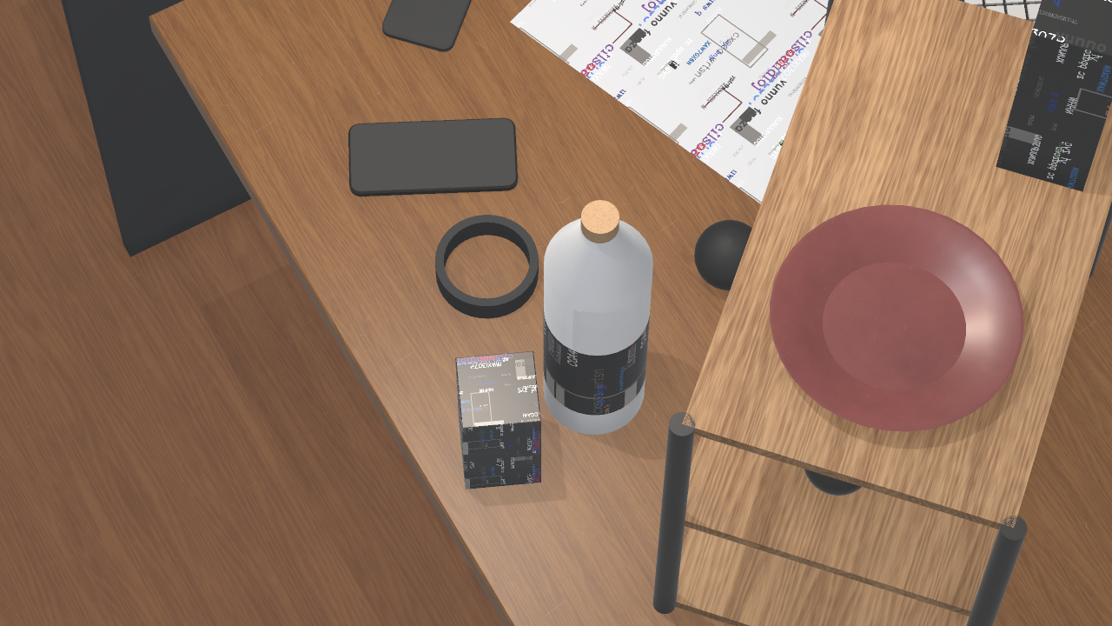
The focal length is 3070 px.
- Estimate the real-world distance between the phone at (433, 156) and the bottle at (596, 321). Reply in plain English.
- A string stretched from the phone at (433, 156) to the bottle at (596, 321) would measure 0.37 m.
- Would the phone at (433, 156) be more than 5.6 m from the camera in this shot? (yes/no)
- No
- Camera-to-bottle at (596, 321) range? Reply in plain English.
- The photo places the bottle at (596, 321) at a depth of 2.46 m.
